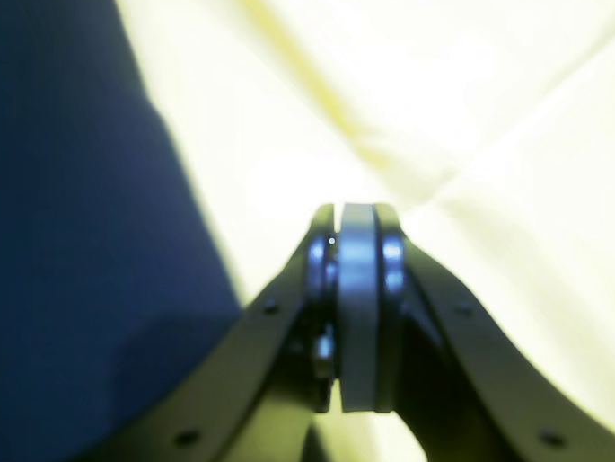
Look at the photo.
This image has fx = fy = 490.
Compute the depth of pixel column 530, row 38 in camera coordinates. Give it in centimeters. -> 22.3 cm
Tell which is farther away: pixel column 376, row 1 or pixel column 39, row 312. -> pixel column 376, row 1
Please tell me whether pixel column 25, row 173 or pixel column 328, row 7 is farther from the camera. -> pixel column 328, row 7
If I'm looking through this camera, how far away is pixel column 221, row 315? Give it in centimeters. -> 17.8 cm
distance camera pixel column 233, row 161
Give it in centimeters. -> 18.8 cm
Based on this photo, what's the distance between pixel column 25, row 173 and pixel column 233, row 161? Give it in centimeters. -> 6.7 cm
What is the Euclidean distance between pixel column 221, row 315 and pixel column 530, row 38? Give it in centimeters. -> 18.5 cm
